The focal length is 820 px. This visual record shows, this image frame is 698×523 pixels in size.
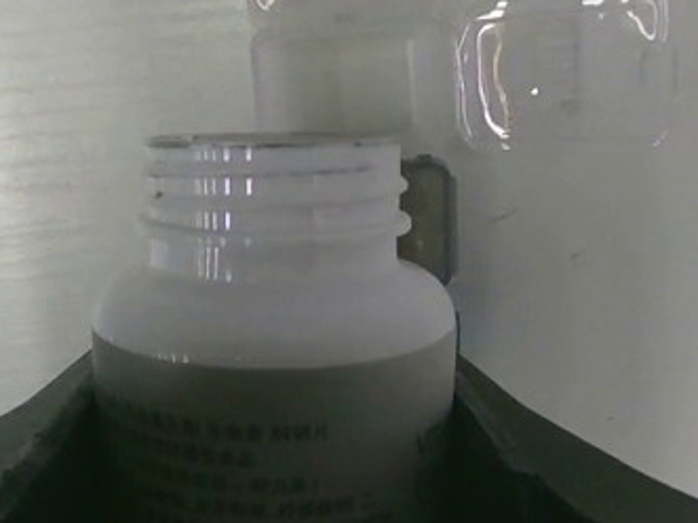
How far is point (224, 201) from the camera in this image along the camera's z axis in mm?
95

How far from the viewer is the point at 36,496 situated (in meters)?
0.083

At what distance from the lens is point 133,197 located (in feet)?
0.601

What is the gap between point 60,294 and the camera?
186 mm

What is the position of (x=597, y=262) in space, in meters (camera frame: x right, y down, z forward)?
(0.058, 0.000, 0.198)

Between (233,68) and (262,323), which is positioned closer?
(262,323)

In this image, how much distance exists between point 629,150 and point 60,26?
5.15 inches

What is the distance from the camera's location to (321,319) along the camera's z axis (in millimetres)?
95

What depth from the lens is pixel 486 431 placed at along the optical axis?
100 mm

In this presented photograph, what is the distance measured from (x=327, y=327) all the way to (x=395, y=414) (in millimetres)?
14

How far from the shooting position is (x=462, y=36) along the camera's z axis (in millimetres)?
183

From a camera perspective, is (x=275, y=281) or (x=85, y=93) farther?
(x=85, y=93)

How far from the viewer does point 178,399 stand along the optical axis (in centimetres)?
9.4

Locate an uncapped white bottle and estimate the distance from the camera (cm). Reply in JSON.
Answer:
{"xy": [270, 277], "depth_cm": 9.6}

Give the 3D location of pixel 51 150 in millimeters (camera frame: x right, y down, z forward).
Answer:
(-67, -25, 179)

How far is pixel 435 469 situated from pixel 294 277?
33mm

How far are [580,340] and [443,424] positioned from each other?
0.337 ft
